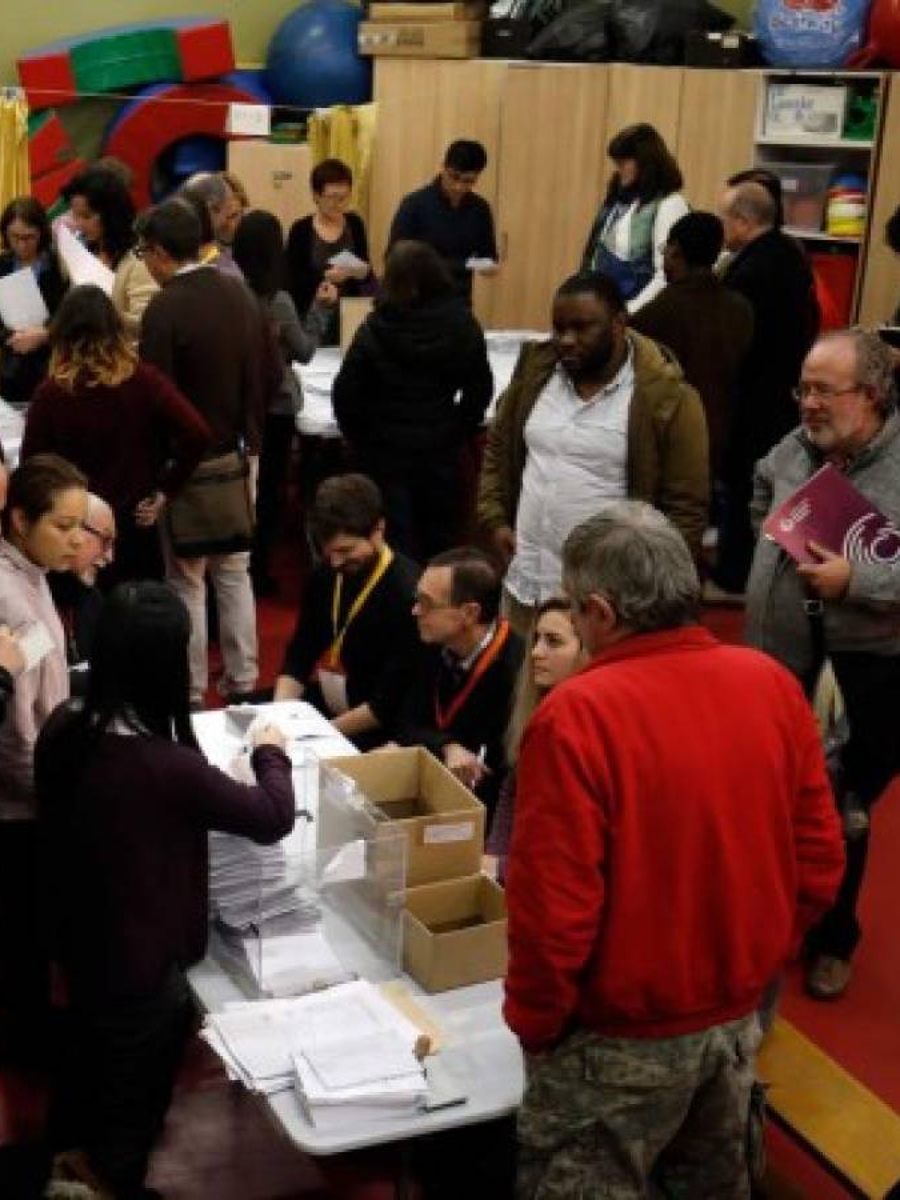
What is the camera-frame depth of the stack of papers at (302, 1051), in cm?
274.6
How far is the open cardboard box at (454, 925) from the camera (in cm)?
299.0
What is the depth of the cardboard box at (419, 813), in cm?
324.0
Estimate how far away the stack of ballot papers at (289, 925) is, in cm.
310.7
